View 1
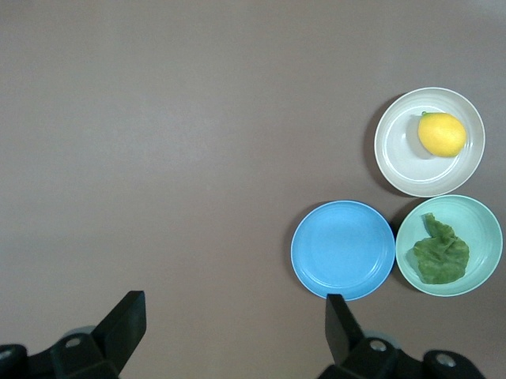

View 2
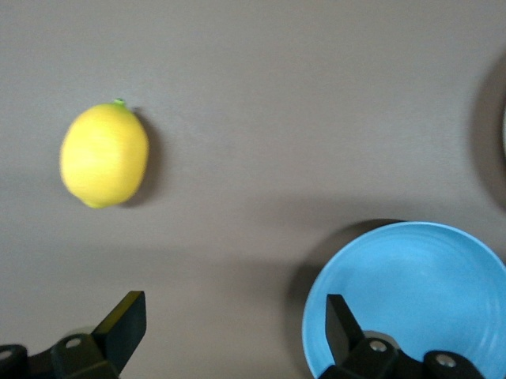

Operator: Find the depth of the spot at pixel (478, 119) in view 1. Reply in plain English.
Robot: The distance from the camera to the spot at pixel (478, 119) in view 1 is 0.548 metres.
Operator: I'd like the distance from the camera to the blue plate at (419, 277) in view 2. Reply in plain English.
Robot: The photo places the blue plate at (419, 277) in view 2 at a depth of 0.293 metres.
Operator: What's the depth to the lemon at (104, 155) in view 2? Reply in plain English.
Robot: Relative to the camera, the lemon at (104, 155) in view 2 sits at a depth of 0.224 metres.
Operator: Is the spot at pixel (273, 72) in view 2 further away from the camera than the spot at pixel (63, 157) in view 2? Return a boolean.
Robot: True
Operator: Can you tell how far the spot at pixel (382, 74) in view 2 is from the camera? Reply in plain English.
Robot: Relative to the camera, the spot at pixel (382, 74) in view 2 sits at a depth of 0.283 metres.
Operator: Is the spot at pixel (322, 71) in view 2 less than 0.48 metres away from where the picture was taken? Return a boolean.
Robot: True
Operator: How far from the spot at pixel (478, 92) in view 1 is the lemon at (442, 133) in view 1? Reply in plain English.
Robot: The spot at pixel (478, 92) in view 1 lies at a distance from the lemon at (442, 133) in view 1 of about 0.137 metres.
